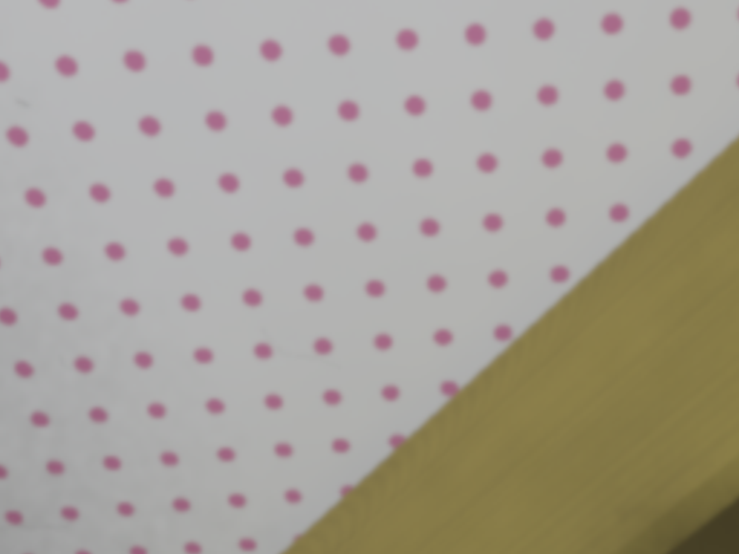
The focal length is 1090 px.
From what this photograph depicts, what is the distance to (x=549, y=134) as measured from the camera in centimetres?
18.4

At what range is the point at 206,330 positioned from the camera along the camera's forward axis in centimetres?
20.8

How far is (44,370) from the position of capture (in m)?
0.215

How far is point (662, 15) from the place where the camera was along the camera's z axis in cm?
17.3

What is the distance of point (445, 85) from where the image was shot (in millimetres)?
182
